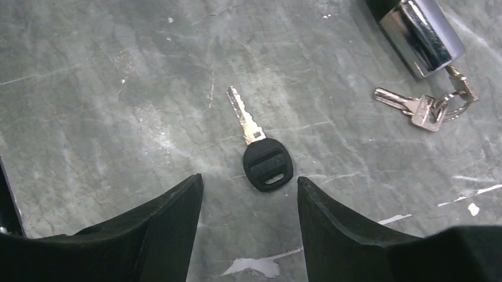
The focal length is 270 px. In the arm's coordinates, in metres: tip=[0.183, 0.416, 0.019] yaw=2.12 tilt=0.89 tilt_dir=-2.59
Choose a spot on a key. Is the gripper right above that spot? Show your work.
Key: pixel (416, 107)
Spot straight below the gripper: (248, 182)
Offset right in the image ≈ 0.096 m
Offset up in the image ≈ 0.042 m
Image right, in the arm's axes = (cos(yaw), sin(yaw)) = (cos(2.12), sin(2.12)) = (-0.522, 0.853)
Image up, in the arm's axes = (-sin(yaw), cos(yaw)) = (-0.853, -0.522)
Move = offset right × image right + offset up × image up = 0.096 × (-0.522, 0.853) + 0.042 × (-0.853, -0.522) = (-0.086, 0.060) m
Goal = tip + move = (0.183, 0.416) + (-0.086, 0.060) = (0.097, 0.476) m
Length of the move = √((-0.086)² + 0.060²) = 0.105 m
Lined up (within 0.02 m)? 0.105 ≥ 0.02, so no
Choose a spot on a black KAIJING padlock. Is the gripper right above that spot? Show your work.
Black KAIJING padlock: pixel (424, 37)
Spot straight below the gripper: (248, 182)
Offset right in the image ≈ 0.090 m
Offset up in the image ≈ 0.075 m
Image right, in the arm's axes = (cos(yaw), sin(yaw)) = (cos(2.12), sin(2.12)) = (-0.522, 0.853)
Image up, in the arm's axes = (-sin(yaw), cos(yaw)) = (-0.853, -0.522)
Move = offset right × image right + offset up × image up = 0.090 × (-0.522, 0.853) + 0.075 × (-0.853, -0.522) = (-0.111, 0.038) m
Goal = tip + move = (0.183, 0.416) + (-0.111, 0.038) = (0.072, 0.454) m
Length of the move = √((-0.111)² + 0.038²) = 0.117 m
Lined up (within 0.02 m)? 0.117 ≥ 0.02, so no
